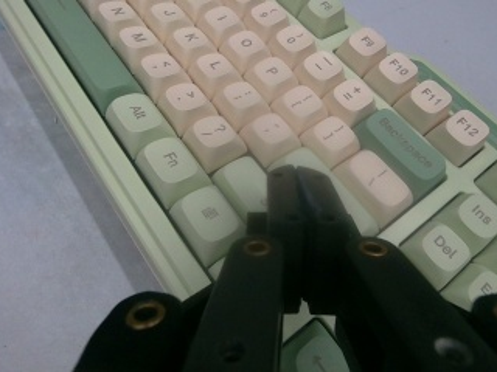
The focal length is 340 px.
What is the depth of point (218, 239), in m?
0.101
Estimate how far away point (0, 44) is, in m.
0.161
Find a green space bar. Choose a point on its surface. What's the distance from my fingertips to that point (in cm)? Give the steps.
Where the fingertips would meet: at (294, 205), depth ≈ 11.2 cm
Green space bar: at (98, 67), depth ≈ 12.8 cm
Forward = object depth − fingertip depth = 12.8 − 11.2 = 1.6 cm
Right of the fingertips ≈ -7.3 cm
Down from the fingertips ≈ -5.2 cm
Distance = √(forward² + right² + down²) = √(1.6² + (-7.3)² + (-5.2)²) = 9.1 cm
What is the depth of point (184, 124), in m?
0.122
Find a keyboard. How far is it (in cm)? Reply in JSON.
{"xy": [207, 90], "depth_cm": 13.4}
